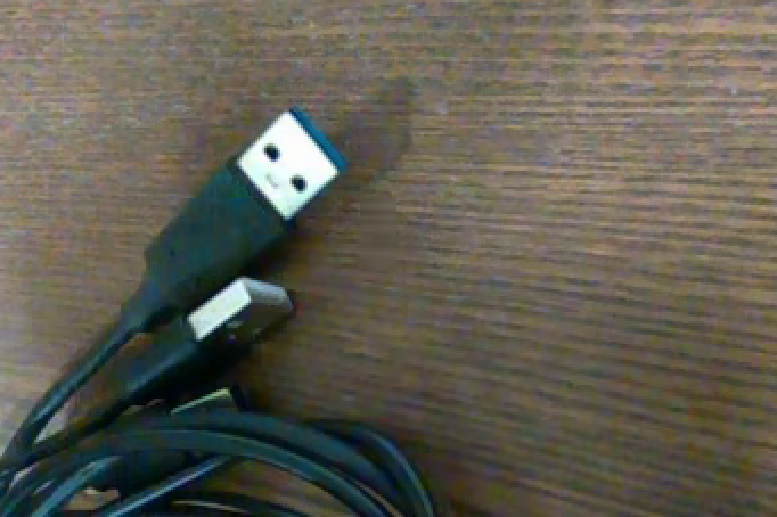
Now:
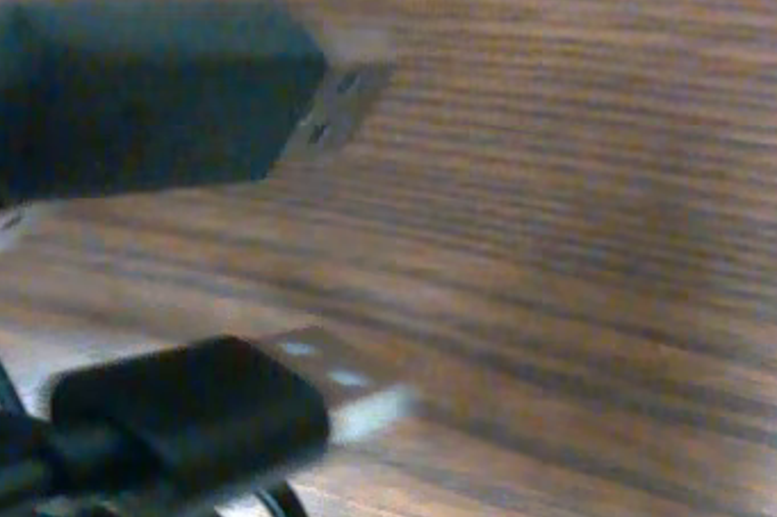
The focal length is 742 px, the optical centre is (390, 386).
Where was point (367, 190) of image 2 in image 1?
[592, 460]
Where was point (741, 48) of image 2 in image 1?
out of view
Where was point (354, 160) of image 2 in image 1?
[577, 426]
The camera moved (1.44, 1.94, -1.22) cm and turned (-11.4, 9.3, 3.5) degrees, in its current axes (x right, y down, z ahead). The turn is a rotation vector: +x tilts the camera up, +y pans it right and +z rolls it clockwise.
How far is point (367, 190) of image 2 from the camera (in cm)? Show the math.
Same point in image 1: (592, 460)
Lens distortion: small
With the camera's turn undone = (592, 460) rotated by (11.4, -9.3, -3.5) degrees = (466, 303)
Shift in y = 303 - 190 = 113 px
Pixels from centre = 303 - 386 = -83 px
Depth = (focal length * move down - pixels from centre * move ahead) / shift = (742 * 1.94 - (-83) * (-1.22)) / 113 = (1439.48 - 101.26) / 113 = 1338.22 / 113 = 11.8 cm
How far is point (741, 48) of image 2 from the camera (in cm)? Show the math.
Same point in image 1: out of view, so can't triangulate
Estimated depth: about 9.7 cm
